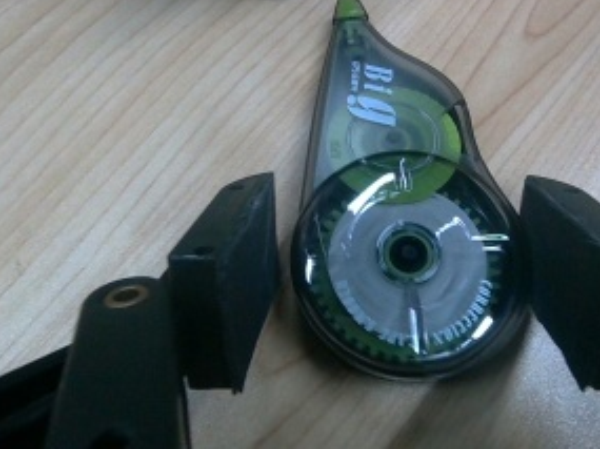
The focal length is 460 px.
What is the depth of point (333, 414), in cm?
9.4
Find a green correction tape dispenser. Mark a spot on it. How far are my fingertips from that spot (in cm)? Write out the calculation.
Where the fingertips would meet: at (394, 226), depth ≈ 11.4 cm
Green correction tape dispenser: at (409, 264), depth ≈ 8.1 cm
Forward = object depth − fingertip depth = 8.1 − 11.4 = -3.3 cm
Right of the fingertips ≈ 0.0 cm
Down from the fingertips ≈ 0.5 cm
Total distance = √(forward² + right² + down²) = √((-3.3)² + 0.0² + 0.5²) = 3.3 cm
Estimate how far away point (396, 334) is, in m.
0.078
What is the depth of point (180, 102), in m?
0.125
